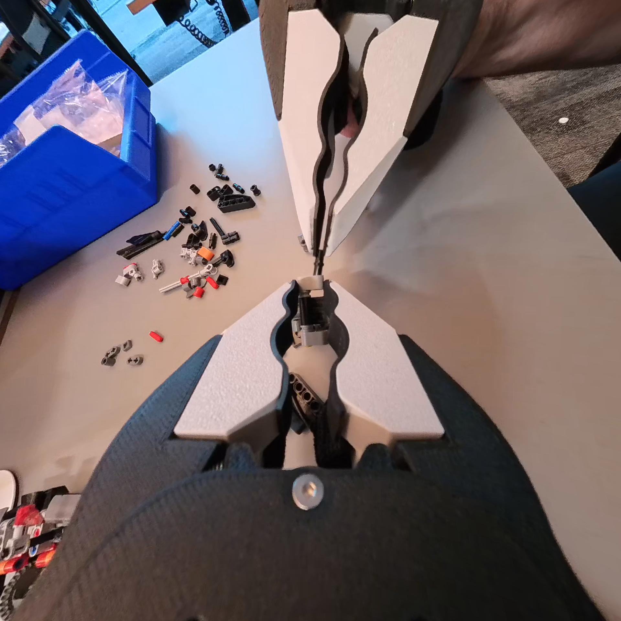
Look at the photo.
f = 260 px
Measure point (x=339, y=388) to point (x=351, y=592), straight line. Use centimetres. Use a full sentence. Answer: The segment joining point (x=339, y=388) and point (x=351, y=592) has a length of 4.1 centimetres.
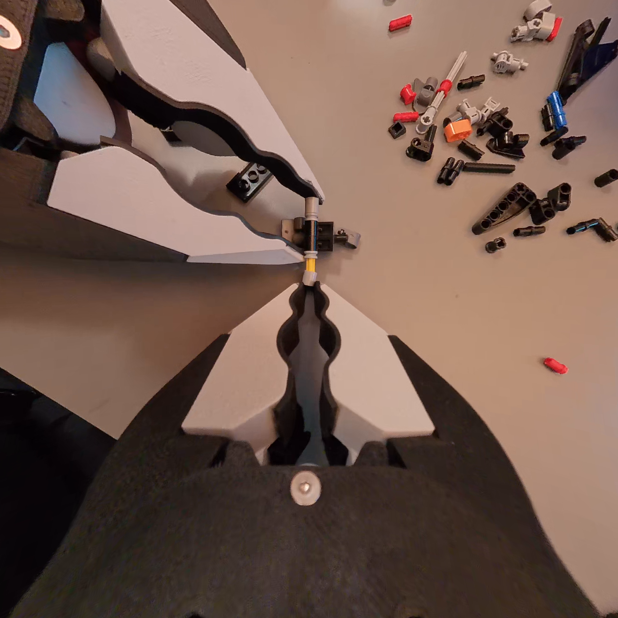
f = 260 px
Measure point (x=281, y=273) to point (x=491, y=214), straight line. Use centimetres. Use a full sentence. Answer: The segment joining point (x=281, y=273) and point (x=491, y=214) has a length of 13.3 centimetres.
